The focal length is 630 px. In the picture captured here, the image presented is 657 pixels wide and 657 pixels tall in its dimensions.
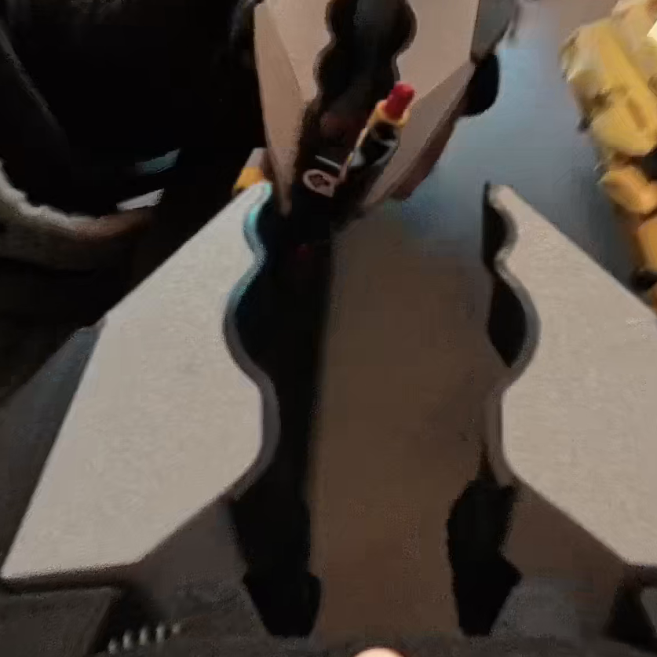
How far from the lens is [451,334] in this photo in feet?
0.820

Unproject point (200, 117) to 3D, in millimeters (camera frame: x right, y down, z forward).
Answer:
(-70, -122, 355)

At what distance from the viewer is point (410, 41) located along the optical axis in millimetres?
182

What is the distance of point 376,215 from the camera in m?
0.315

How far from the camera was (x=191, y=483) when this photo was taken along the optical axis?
0.075 m

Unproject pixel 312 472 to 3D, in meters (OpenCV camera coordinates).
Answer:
(-0.004, 0.051, 0.242)

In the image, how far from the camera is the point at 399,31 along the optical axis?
0.198m

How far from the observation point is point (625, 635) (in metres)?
0.066

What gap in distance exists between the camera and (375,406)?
0.246 m

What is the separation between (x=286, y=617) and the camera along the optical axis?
210 mm

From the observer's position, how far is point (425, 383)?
24.2cm

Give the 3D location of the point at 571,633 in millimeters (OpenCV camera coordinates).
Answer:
(22, 27, 59)
